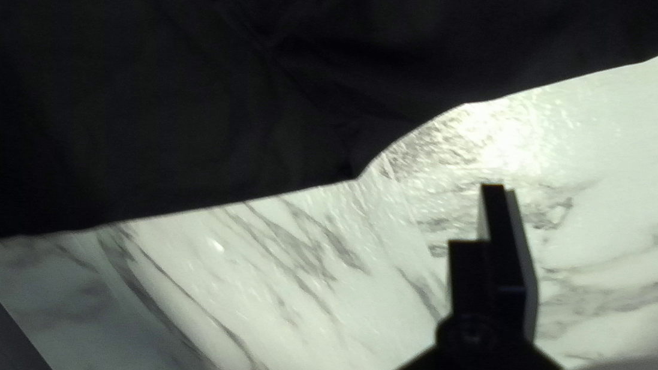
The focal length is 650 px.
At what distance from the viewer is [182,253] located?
1.730 ft

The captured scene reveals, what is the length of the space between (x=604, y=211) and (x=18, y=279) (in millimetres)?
532

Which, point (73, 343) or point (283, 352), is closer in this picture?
point (283, 352)

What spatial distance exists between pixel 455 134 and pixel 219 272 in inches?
9.34

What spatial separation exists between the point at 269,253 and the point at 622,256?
0.250 metres

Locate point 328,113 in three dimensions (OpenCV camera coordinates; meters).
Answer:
(0.001, -0.041, 0.380)

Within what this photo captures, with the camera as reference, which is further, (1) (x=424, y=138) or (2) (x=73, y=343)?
(2) (x=73, y=343)

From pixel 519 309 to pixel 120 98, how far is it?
41.2 cm

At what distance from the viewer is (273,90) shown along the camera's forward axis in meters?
0.409

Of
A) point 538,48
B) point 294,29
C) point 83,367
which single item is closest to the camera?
point 538,48

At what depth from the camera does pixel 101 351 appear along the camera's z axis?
2.120ft

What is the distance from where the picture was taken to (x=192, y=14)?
0.410 meters

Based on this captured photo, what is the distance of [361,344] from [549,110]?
0.242 meters

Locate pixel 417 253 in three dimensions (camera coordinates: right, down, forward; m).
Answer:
(0.059, 0.045, 0.426)

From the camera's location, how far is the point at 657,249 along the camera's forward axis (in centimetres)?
34.7

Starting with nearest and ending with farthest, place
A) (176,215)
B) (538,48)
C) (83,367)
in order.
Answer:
(538,48) → (176,215) → (83,367)

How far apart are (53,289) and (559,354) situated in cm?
45.4

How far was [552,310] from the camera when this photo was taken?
0.399m

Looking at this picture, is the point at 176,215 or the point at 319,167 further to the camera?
the point at 176,215

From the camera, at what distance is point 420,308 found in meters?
0.448

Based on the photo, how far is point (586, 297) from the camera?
38.3cm

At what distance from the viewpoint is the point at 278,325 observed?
1.713 ft

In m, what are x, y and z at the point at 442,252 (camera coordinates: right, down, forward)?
(0.074, 0.044, 0.416)
